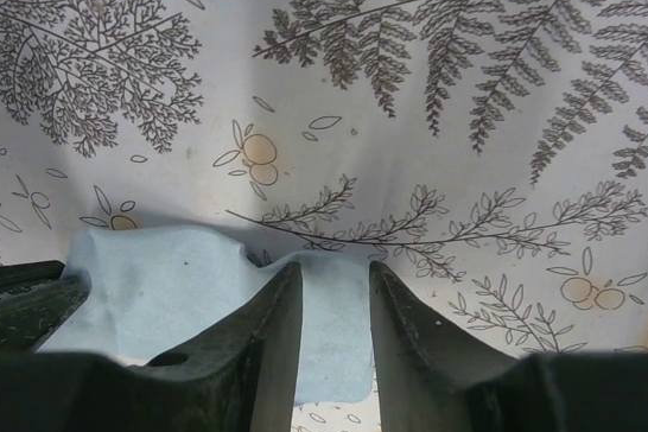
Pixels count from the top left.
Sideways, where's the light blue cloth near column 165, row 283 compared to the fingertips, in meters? 0.059 meters left
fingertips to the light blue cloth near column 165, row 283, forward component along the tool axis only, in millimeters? approx. 7 millimeters
